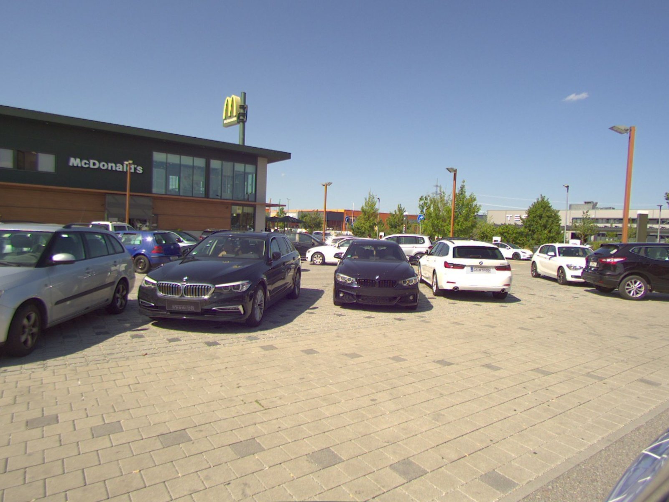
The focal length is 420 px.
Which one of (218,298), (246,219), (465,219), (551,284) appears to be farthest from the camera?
(246,219)

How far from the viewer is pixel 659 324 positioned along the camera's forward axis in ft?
26.6

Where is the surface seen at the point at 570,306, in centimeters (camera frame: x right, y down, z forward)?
(554, 125, 994)

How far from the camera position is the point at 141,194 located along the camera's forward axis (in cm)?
3483

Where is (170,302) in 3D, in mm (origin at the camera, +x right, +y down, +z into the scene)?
(-2236, 678, 5593)

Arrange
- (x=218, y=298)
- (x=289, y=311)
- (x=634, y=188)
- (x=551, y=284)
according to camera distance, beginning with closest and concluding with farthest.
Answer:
(x=218, y=298)
(x=289, y=311)
(x=551, y=284)
(x=634, y=188)

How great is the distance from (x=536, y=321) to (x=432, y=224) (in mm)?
22754

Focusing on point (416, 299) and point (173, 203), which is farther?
point (173, 203)

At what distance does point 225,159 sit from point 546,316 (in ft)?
121

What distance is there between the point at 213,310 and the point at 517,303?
727 centimetres

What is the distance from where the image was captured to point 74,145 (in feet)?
109

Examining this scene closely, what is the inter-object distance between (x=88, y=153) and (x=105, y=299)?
108ft

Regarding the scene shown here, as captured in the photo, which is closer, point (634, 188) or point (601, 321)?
point (601, 321)

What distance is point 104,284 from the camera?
647cm

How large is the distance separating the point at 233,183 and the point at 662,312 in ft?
122

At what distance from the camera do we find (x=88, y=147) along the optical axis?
110 ft

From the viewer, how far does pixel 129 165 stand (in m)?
29.2

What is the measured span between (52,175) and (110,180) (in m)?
4.11

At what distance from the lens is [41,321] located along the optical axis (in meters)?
5.02

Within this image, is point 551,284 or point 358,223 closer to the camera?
point 551,284

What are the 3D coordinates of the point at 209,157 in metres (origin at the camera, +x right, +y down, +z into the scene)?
(-12.10, -8.71, 39.73)

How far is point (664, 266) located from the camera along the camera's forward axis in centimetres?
1157

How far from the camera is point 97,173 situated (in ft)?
112
